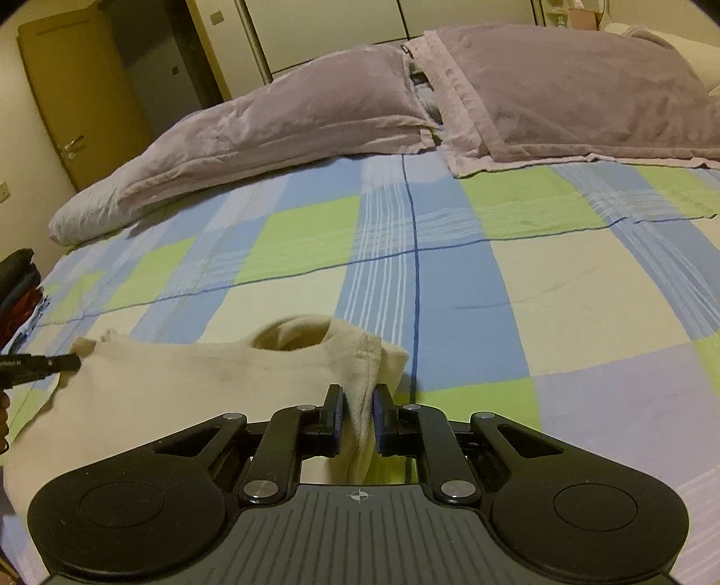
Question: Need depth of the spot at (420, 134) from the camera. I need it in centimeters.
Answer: 49.4 cm

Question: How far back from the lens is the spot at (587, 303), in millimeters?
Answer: 200 mm

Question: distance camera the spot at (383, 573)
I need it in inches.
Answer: 1.5 in

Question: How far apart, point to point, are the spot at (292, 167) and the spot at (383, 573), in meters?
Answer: 0.673 m

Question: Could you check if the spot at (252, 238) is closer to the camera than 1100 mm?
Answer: Yes

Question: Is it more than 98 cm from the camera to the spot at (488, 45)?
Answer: No

